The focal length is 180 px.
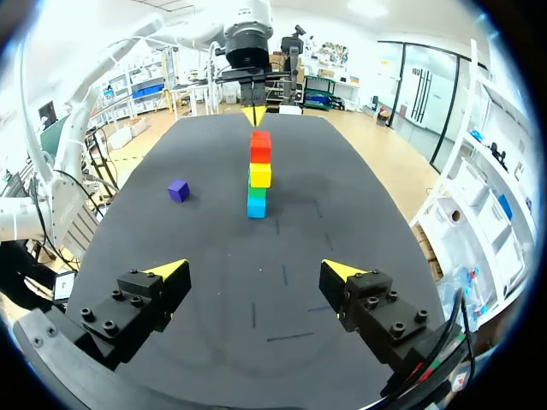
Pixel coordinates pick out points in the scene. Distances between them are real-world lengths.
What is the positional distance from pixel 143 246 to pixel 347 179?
45.9 centimetres

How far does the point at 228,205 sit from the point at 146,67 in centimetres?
500.2

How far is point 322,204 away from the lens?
35.1cm

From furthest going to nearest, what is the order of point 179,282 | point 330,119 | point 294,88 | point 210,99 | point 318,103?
point 318,103
point 330,119
point 210,99
point 294,88
point 179,282

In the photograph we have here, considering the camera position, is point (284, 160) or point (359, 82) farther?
point (359, 82)

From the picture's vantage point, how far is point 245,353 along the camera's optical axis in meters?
0.160

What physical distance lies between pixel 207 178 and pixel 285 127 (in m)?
0.386

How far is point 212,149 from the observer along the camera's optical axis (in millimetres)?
478

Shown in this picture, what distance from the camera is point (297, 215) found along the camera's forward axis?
0.327 meters

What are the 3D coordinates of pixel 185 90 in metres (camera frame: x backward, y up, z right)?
(-1.735, 1.443, -1.085)

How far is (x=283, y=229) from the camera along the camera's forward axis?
0.985ft

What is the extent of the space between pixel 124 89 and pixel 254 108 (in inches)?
215.47

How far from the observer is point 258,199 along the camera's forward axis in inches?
11.77

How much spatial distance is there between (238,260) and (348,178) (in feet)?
1.075

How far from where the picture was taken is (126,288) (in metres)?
0.052

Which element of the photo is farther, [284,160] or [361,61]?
[361,61]

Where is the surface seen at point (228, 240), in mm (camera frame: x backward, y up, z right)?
(-277, -56, -70)

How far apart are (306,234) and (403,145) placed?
3897mm

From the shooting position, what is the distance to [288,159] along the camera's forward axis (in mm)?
459

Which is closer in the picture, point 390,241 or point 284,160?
point 390,241

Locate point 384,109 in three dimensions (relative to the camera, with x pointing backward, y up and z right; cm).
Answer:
(-351.5, 240.9, 291.0)

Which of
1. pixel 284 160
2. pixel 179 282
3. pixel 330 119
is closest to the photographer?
pixel 179 282

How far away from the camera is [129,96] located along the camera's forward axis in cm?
261.3
